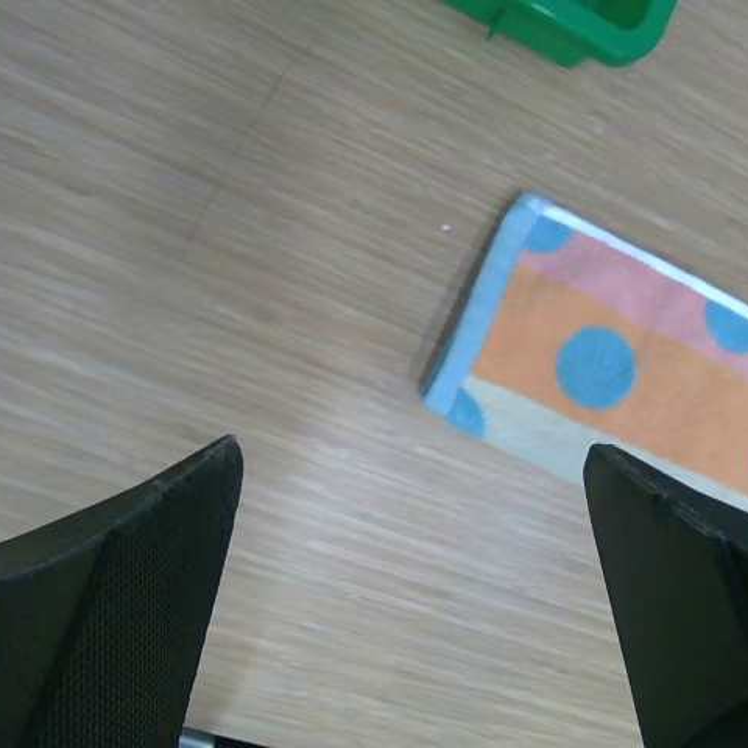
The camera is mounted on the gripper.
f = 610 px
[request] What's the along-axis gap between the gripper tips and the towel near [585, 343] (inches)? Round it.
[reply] 6 in
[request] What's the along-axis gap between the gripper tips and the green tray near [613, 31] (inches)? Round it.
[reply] 7 in
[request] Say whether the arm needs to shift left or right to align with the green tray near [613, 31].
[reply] right
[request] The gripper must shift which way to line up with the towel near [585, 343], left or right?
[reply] right
